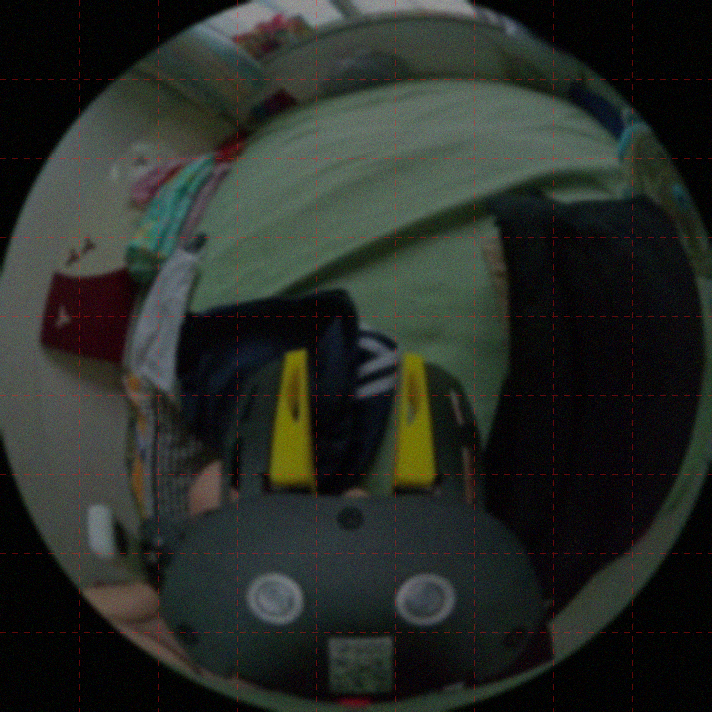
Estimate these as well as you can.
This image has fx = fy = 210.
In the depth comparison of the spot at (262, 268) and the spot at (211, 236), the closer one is the spot at (262, 268).
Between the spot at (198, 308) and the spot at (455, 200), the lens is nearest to the spot at (455, 200).
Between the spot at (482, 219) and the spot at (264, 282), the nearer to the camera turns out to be the spot at (482, 219).
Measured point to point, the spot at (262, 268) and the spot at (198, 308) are 205 mm apart.
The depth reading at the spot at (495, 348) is 172 mm.
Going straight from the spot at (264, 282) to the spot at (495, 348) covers 333 mm.
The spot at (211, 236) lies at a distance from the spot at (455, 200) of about 601 mm.
